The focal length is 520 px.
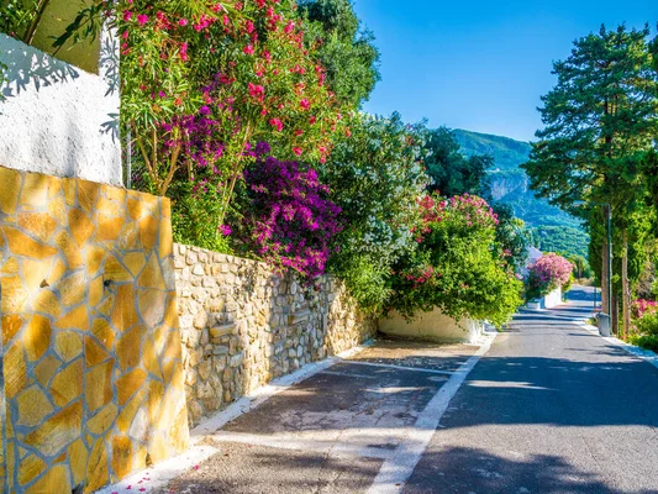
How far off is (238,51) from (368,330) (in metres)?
9.04

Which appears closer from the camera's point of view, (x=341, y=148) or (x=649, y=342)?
(x=341, y=148)

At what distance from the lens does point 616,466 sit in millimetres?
4786

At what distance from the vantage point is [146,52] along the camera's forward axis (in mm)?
5534

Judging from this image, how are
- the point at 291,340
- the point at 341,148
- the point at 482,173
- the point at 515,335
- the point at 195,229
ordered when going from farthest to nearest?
the point at 482,173 → the point at 515,335 → the point at 341,148 → the point at 291,340 → the point at 195,229

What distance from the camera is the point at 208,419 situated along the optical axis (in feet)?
19.6

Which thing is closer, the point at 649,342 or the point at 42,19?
the point at 42,19

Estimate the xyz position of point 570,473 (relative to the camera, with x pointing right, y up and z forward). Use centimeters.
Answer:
(216, -202, 458)

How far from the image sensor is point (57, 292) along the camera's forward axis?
3.65m

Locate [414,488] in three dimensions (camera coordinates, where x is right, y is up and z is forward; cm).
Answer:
(69, -195, 418)

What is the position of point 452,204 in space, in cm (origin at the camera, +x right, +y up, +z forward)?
(402, 139, 1686)

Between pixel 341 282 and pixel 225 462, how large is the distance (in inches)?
295

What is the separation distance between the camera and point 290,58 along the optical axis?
8119mm

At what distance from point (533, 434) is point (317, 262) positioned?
4960mm

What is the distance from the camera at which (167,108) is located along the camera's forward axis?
5.56 meters

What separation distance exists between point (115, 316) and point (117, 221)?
77 centimetres

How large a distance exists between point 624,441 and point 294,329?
5353mm

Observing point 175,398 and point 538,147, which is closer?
point 175,398

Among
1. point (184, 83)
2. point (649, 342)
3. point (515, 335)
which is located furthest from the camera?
point (515, 335)

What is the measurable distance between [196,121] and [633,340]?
16290mm

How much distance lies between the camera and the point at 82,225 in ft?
12.9

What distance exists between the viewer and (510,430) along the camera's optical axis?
5.84 meters

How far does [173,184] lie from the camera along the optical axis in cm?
783
